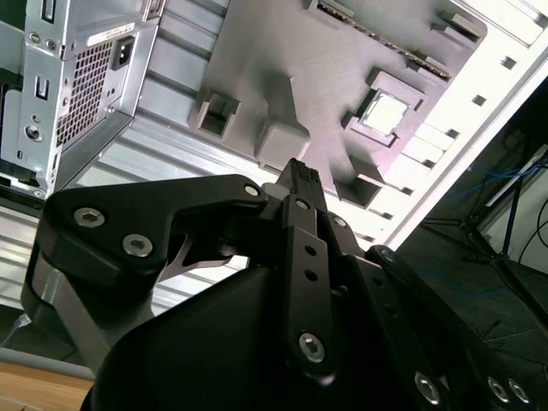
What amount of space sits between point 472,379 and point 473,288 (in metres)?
1.909

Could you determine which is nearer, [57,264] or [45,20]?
[57,264]

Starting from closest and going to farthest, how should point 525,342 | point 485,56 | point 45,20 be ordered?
point 45,20
point 485,56
point 525,342

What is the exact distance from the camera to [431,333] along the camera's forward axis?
0.322ft

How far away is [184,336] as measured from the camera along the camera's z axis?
0.063 meters

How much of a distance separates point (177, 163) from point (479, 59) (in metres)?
0.324

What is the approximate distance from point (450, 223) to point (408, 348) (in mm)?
1536

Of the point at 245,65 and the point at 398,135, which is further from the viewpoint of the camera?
the point at 398,135

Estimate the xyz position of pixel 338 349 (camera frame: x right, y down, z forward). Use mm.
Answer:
(13, 29, 68)

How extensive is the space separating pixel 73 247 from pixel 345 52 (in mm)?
303

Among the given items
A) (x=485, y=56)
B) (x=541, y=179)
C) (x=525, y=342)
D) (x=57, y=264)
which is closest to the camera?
(x=57, y=264)

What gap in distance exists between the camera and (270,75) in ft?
1.057

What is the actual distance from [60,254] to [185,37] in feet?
0.951

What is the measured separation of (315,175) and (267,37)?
0.650 ft

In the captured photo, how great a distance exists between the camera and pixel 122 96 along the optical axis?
1.063 feet

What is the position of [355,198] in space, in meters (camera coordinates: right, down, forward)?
(0.090, -0.006, 0.369)

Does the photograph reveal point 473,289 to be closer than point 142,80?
No

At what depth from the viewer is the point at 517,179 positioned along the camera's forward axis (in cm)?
109.9

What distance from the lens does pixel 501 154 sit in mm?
1297

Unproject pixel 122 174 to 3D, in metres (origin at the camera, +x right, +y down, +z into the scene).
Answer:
(-0.173, -0.034, 0.386)

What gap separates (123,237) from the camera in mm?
75

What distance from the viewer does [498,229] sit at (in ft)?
4.289

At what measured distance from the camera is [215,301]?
0.240 feet
